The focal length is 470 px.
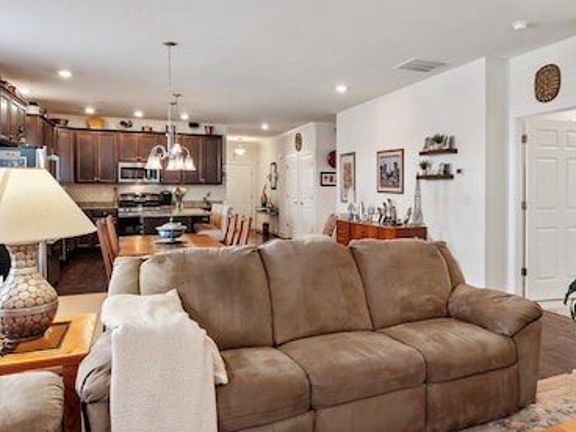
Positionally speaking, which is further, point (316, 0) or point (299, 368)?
point (316, 0)

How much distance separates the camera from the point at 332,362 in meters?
2.18

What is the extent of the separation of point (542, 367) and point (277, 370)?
214 centimetres

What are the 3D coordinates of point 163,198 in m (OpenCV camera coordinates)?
(-2.47, -0.38, 10.17)

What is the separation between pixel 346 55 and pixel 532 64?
1.96m

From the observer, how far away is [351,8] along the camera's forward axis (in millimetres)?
3642

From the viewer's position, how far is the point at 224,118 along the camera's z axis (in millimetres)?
9665

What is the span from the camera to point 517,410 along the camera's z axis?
2.49 m

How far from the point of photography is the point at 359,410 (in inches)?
84.7

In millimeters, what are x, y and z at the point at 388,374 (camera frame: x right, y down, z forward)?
(484, 747, 2191)

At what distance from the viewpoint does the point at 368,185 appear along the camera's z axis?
7.65 m

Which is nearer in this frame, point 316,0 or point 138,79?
point 316,0

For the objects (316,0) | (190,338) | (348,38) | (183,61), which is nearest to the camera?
(190,338)

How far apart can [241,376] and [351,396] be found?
0.50 m

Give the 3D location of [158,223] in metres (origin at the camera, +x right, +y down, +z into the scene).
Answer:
(-2.25, 0.11, 8.96)

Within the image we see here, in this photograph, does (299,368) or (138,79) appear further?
(138,79)

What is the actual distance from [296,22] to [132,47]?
6.11ft

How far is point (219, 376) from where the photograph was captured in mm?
1974

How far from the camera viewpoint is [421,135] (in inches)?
240

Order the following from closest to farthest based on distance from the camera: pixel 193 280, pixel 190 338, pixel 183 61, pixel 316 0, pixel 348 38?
pixel 190 338 → pixel 193 280 → pixel 316 0 → pixel 348 38 → pixel 183 61

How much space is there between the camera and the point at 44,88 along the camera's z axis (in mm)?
7332

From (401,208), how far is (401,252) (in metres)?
3.79

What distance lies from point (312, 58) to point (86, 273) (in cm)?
491
